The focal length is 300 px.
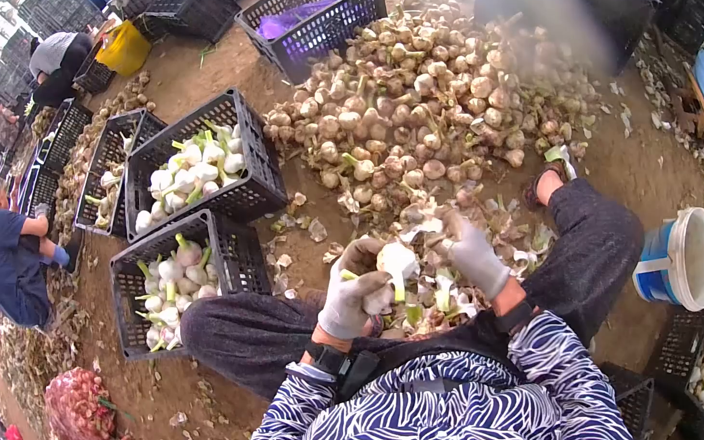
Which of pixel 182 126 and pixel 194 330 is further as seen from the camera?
pixel 182 126

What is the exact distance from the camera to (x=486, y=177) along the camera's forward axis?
2.453ft

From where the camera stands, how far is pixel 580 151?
0.673m

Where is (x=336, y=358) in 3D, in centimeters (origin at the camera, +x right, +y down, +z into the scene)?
(-2.1, 18.4, 36.1)

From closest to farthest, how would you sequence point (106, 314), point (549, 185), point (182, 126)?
point (549, 185), point (182, 126), point (106, 314)

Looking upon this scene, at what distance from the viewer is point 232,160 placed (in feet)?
2.264

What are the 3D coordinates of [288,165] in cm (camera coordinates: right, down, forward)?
(-18.7, -16.0, 84.9)

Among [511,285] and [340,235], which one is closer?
[511,285]

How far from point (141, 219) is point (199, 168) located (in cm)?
22.6

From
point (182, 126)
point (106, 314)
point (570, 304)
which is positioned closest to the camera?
point (570, 304)

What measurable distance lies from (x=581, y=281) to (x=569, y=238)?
0.291 feet

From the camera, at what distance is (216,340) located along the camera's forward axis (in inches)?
14.61

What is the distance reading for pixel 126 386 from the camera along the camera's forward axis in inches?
29.17

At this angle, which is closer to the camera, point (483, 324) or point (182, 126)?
point (483, 324)

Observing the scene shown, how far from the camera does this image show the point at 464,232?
1.283 ft

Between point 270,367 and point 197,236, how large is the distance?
0.442 metres

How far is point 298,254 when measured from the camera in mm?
782

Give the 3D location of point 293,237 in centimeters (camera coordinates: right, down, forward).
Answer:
(-15.8, 4.6, 78.7)

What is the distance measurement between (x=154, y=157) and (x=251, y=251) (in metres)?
0.458

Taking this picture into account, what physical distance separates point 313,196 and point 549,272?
0.617m

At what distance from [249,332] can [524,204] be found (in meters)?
0.730

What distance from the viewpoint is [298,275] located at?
2.520ft

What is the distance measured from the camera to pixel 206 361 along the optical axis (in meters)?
0.365
